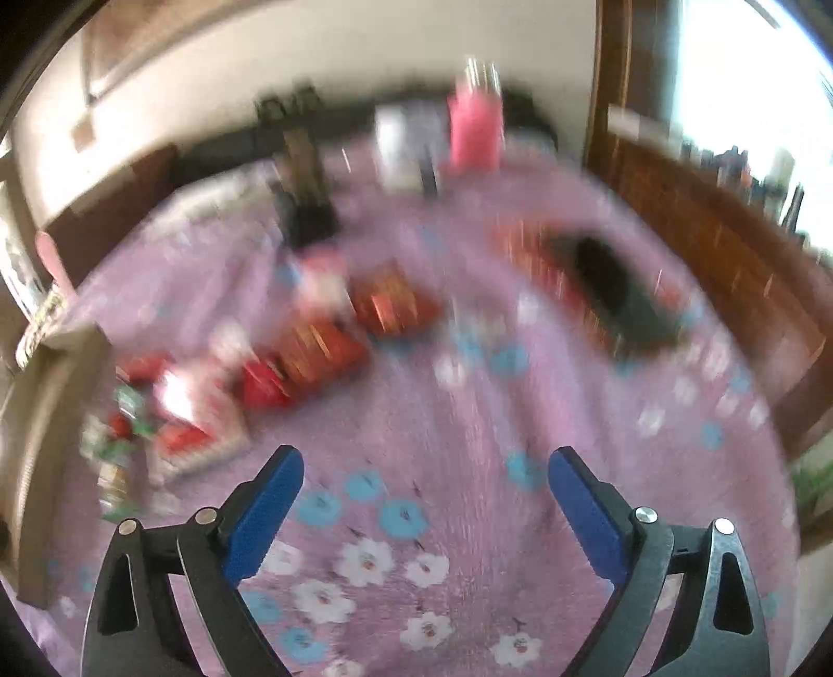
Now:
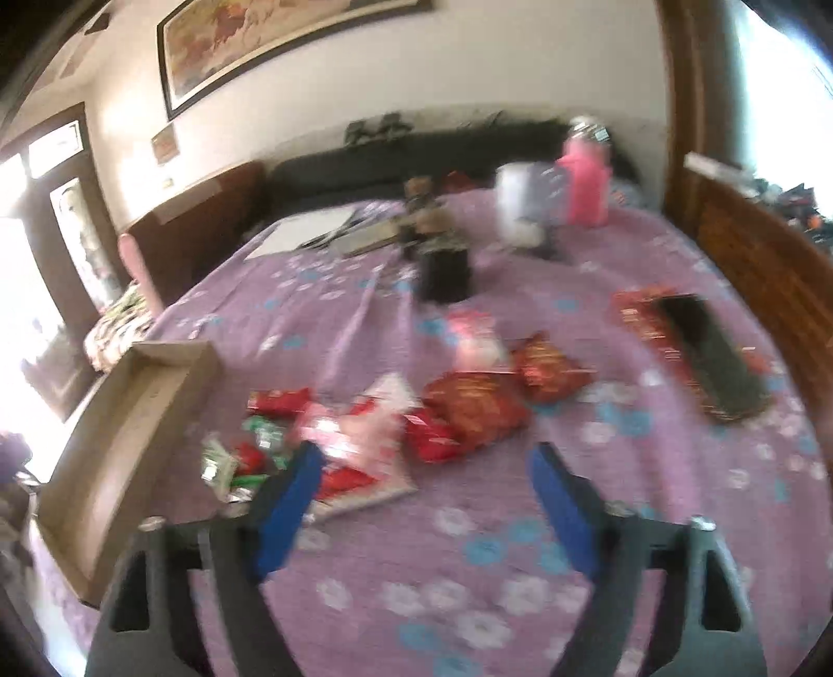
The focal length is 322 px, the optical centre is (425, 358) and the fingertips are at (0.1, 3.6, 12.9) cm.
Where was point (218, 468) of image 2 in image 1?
[96, 443]
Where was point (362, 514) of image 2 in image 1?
[207, 473]
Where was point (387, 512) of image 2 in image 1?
[228, 469]
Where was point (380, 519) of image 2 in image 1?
[222, 478]
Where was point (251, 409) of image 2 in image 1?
[120, 380]
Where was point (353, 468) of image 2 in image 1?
[190, 424]
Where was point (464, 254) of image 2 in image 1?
[322, 198]
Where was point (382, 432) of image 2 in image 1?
[212, 383]
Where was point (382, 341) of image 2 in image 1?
[239, 297]
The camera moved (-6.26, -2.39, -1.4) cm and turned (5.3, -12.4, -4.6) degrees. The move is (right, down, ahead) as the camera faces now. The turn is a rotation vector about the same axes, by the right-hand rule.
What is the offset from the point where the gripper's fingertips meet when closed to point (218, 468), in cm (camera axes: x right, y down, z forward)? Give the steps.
In image 1: (96, 443)
Lens distortion: too large to triangulate
Estimated depth: about 19.1 cm
Right of the camera: about -15.2 cm
Down from the camera: about 8.1 cm
Offset = (right, down, depth) - fingertips = (-15.2, 8.1, 19.1) - (0.1, 3.6, 12.9) = (-15.3, 4.5, 6.2) cm
Between the fingers? no
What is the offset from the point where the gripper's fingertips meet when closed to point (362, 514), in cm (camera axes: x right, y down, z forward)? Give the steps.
In image 1: (207, 473)
Lens distortion: too large to triangulate
Estimated depth: about 18.0 cm
Right of the camera: about -3.9 cm
Down from the camera: about 9.7 cm
Offset = (right, down, depth) - fingertips = (-3.9, 9.7, 18.0) - (0.1, 3.6, 12.9) = (-4.0, 6.1, 5.1) cm
Between the fingers? no
